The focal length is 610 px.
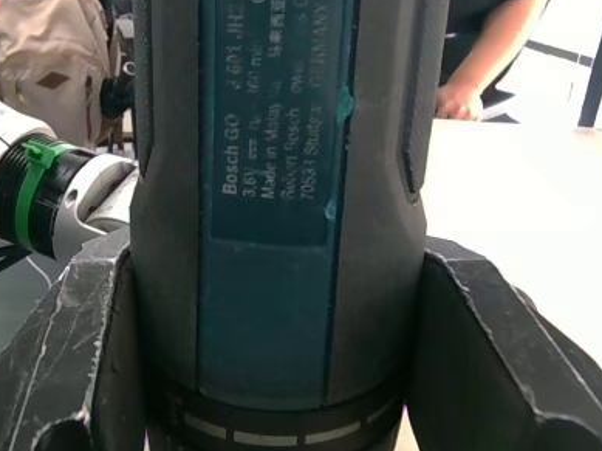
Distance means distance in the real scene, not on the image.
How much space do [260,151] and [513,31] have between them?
41.29 inches

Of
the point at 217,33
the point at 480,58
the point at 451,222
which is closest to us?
the point at 217,33

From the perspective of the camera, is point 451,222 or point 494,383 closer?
point 494,383

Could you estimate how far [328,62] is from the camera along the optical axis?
0.061 metres

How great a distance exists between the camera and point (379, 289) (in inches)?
2.90

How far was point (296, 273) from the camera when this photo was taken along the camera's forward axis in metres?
0.069

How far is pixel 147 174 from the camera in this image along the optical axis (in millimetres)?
68

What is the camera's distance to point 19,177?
25.5 centimetres

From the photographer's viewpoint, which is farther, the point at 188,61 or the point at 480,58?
the point at 480,58

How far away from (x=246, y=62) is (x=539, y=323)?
0.135ft

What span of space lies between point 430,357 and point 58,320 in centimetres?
4.5

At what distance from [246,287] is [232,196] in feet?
0.036

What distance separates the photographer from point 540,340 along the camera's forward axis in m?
0.067

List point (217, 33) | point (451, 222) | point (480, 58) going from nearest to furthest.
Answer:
1. point (217, 33)
2. point (451, 222)
3. point (480, 58)

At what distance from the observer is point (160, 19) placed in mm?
61

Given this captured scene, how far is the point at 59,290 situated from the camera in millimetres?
69

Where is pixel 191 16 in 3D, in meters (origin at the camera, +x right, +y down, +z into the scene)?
(-0.011, -0.021, 0.060)

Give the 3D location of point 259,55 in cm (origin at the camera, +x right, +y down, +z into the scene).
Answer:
(-0.4, -1.7, 6.0)

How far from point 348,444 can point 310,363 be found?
0.014 metres

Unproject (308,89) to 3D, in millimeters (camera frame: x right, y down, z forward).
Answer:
(1, -14, 62)

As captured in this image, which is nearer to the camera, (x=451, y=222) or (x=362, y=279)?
(x=362, y=279)

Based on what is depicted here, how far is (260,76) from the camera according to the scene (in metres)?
0.061
